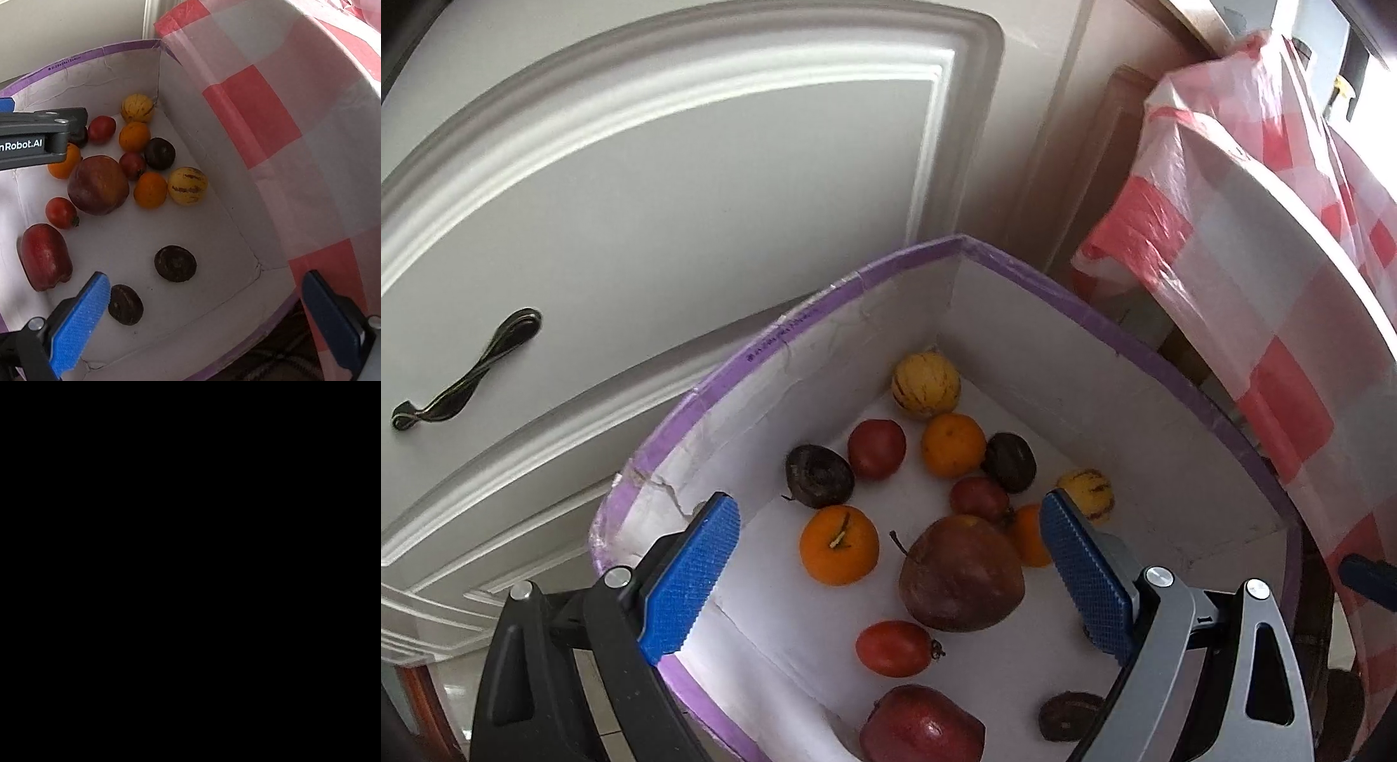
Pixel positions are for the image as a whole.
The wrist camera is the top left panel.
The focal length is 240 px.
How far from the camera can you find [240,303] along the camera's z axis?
0.23 m

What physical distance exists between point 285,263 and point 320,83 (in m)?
0.18

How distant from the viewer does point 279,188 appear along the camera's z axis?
112 mm

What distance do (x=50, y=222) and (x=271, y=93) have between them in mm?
265

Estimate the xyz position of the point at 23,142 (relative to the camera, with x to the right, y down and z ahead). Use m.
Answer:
(-0.079, -0.024, 0.090)

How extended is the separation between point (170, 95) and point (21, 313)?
303mm

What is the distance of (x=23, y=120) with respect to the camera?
88mm

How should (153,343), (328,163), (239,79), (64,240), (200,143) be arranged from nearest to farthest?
(328,163) → (239,79) → (153,343) → (64,240) → (200,143)

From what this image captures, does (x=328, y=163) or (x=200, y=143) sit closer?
(x=328, y=163)

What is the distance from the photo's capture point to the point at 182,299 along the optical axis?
236 millimetres

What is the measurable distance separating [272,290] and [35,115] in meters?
0.23

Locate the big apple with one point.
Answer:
(98, 184)

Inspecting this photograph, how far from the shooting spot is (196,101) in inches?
9.81

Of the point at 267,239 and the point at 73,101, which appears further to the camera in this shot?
the point at 73,101

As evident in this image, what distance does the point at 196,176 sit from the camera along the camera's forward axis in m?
0.26

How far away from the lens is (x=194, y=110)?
0.860 ft

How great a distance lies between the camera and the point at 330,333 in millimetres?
68

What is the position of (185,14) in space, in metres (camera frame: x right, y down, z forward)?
(-0.006, -0.133, 0.140)
